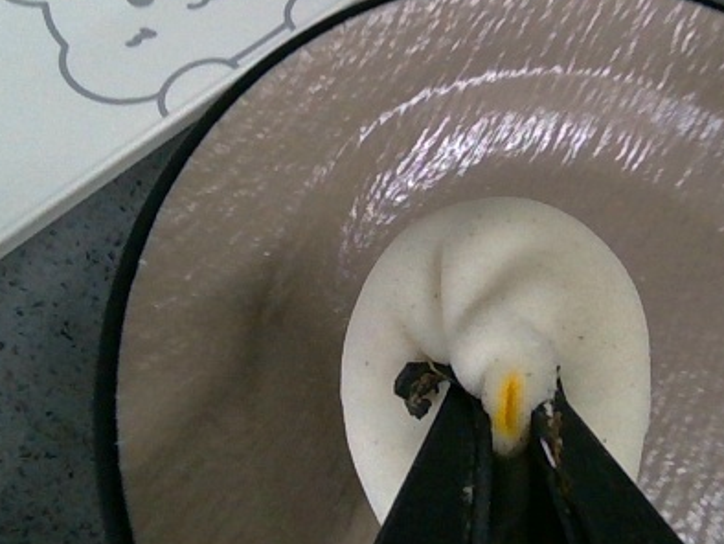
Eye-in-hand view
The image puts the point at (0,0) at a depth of 253 millimeters.
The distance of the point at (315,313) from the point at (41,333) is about 78 millimeters.
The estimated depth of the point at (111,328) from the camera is 148 millimeters.
